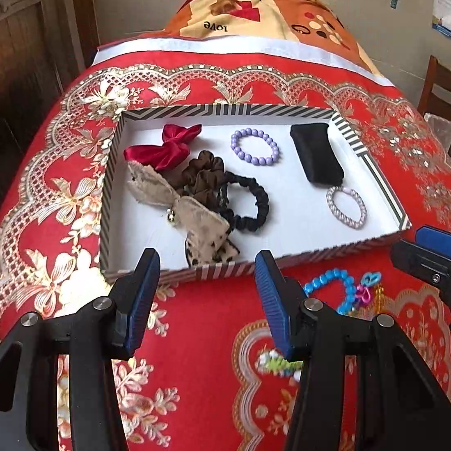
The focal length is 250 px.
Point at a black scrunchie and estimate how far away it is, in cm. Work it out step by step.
Pixel: (242, 223)
Edge pixels: (218, 197), (268, 211)
Span in the image = sqrt((268 - 218)^2 + (211 - 197)^2) = 52 px
True span ≈ 5.4 cm
Depth = focal length * true span / span in the image = 250 * 5.4 / 52 = 26.0 cm
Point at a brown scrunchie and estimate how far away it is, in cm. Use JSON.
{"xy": [203, 175], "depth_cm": 27.0}
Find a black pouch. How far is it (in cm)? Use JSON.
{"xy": [322, 168], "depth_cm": 28.4}
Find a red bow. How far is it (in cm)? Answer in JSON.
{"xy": [164, 156], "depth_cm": 28.0}
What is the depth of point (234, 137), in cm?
33.2
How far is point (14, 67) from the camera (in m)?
0.371
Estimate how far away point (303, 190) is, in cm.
29.0
